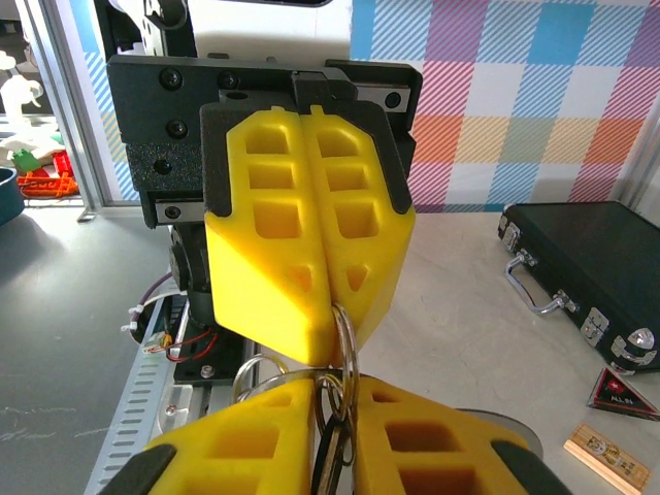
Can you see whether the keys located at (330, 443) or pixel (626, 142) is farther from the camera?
pixel (626, 142)

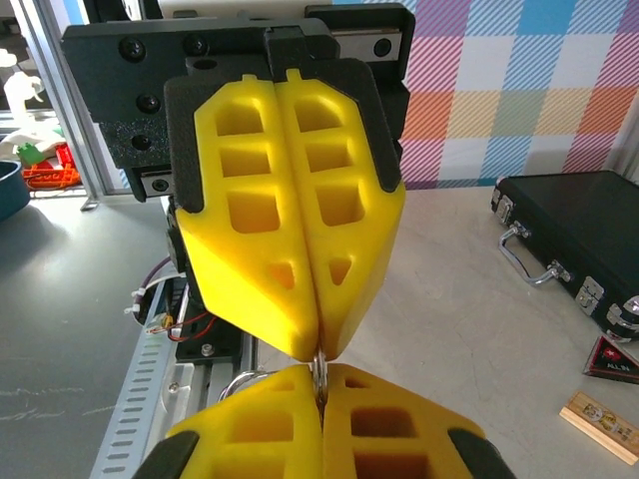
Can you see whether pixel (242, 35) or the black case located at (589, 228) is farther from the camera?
the black case located at (589, 228)

